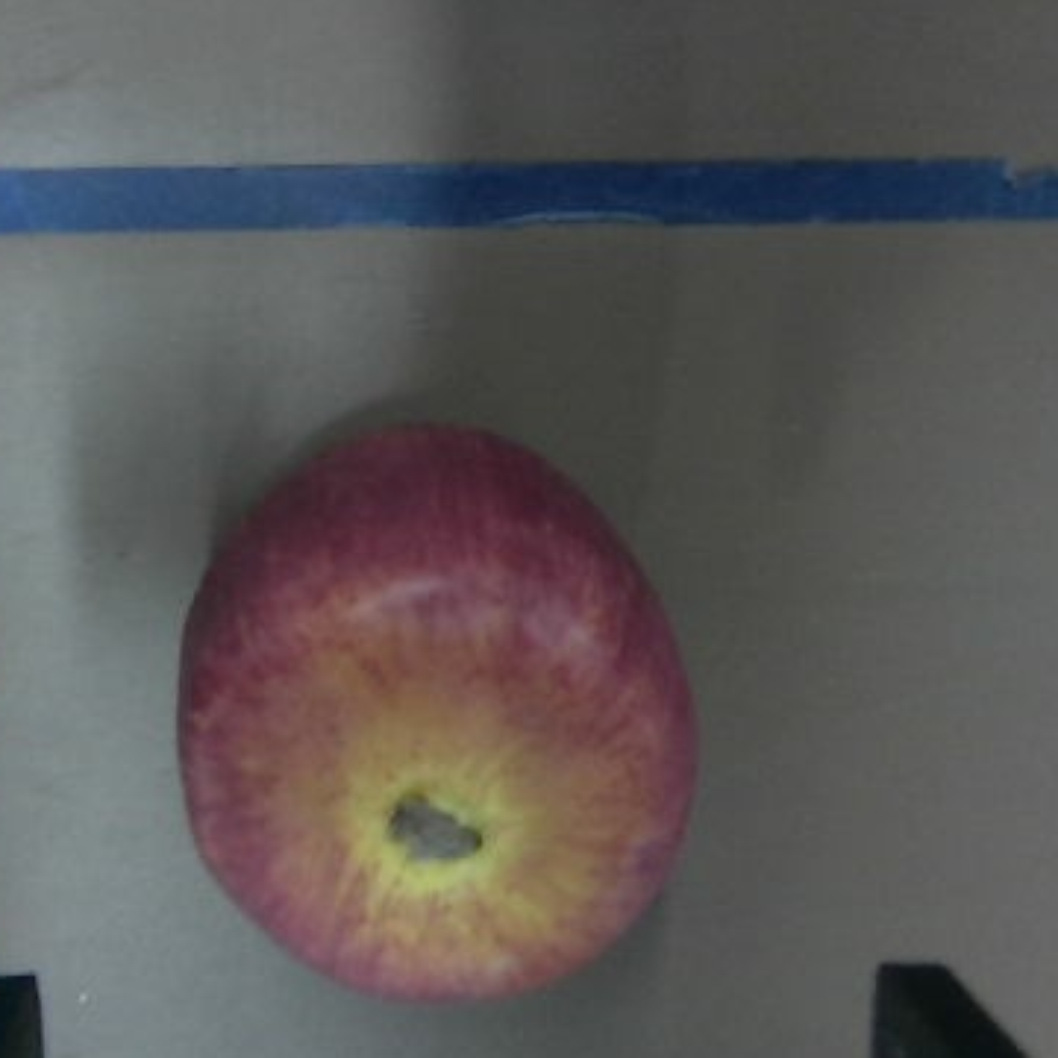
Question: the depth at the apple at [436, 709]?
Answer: 17.0 centimeters.

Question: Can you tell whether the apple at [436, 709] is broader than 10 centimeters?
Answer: No.

